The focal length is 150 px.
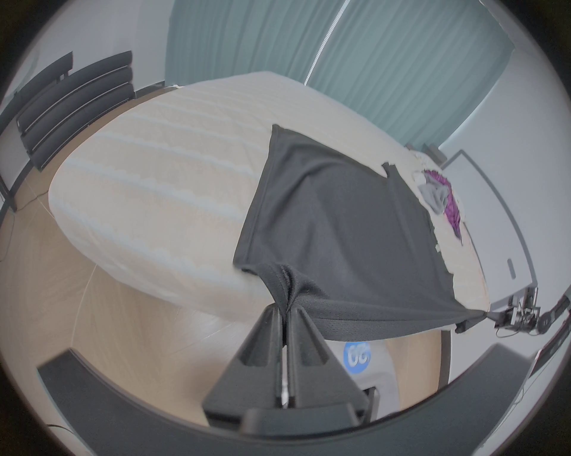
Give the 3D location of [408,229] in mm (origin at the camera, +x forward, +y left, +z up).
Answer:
(323, -309, -6)

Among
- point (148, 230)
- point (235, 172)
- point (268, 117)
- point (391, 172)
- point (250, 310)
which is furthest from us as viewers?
point (391, 172)

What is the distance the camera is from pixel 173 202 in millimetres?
160

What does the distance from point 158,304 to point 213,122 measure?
1.873 feet

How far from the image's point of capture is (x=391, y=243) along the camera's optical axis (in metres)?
0.27

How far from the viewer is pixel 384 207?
0.33 m

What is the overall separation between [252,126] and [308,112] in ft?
1.07

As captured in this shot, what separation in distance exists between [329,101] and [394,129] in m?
1.03

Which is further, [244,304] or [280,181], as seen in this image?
[280,181]

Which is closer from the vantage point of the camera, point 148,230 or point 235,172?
point 148,230

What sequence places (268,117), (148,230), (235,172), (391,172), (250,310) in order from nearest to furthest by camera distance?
1. (148,230)
2. (250,310)
3. (235,172)
4. (268,117)
5. (391,172)

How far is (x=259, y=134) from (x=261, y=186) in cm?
16.1

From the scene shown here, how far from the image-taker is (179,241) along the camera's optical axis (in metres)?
0.15

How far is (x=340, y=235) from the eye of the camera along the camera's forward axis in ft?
0.75

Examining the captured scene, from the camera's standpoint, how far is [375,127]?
3.232 feet

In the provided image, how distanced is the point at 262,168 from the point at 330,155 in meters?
0.20

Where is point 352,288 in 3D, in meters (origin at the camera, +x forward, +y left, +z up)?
(0.183, -0.088, -0.079)

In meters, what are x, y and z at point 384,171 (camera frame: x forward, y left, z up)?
(0.463, -0.348, 0.197)

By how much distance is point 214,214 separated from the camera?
174 mm

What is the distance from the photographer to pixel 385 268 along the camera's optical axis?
226 mm

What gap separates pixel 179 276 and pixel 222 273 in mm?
51

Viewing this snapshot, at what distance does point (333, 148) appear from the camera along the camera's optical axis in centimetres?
38.2

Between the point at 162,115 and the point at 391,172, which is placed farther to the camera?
the point at 391,172
